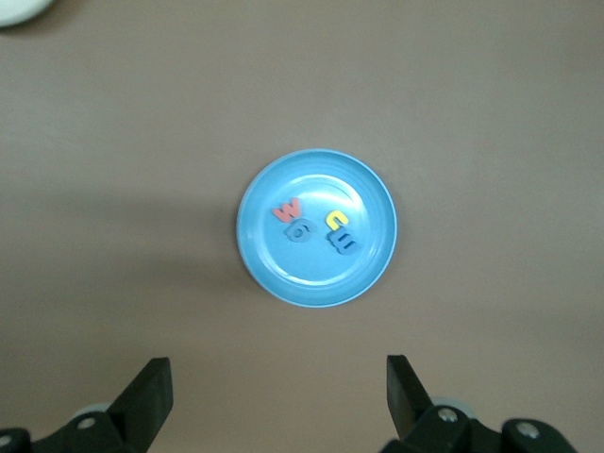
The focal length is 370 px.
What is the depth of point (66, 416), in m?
0.490
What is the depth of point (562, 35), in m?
0.461
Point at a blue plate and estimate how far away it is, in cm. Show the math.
Location: (317, 217)
Endpoints: (237, 228), (396, 228)
Apparent size = 396 - 237 = 159 px
Actual size ≈ 19.8 cm
Depth = focal length · actual size / apparent size = 370 · 19.8 / 159 = 46.1 cm
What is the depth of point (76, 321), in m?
0.478
